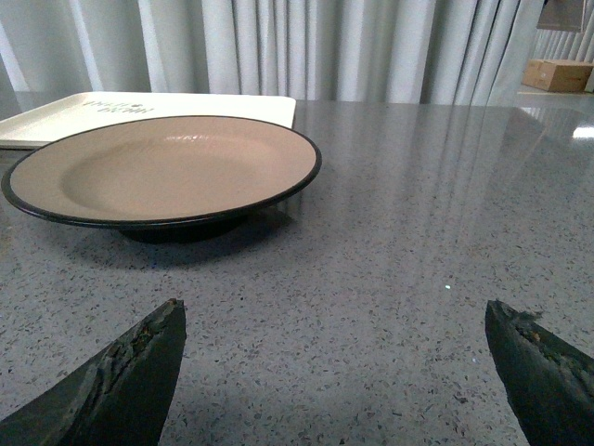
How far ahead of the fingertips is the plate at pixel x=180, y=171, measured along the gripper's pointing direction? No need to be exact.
around 0.23 meters

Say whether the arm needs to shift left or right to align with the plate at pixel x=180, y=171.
left

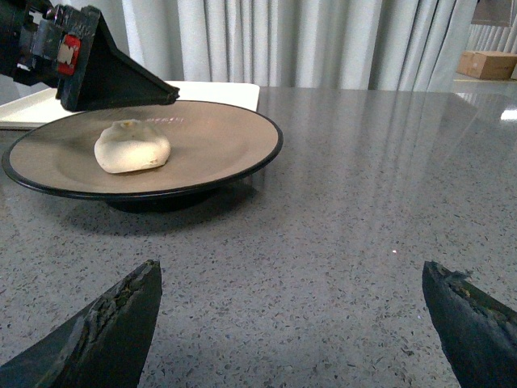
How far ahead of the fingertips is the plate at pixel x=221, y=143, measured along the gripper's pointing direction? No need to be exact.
around 0.24 meters

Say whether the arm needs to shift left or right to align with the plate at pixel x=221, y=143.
left

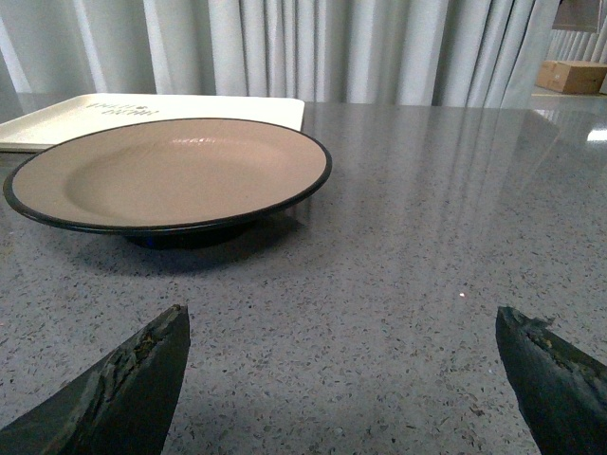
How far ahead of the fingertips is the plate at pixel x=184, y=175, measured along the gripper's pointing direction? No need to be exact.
around 0.23 meters

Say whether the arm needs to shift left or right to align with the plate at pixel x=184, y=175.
left

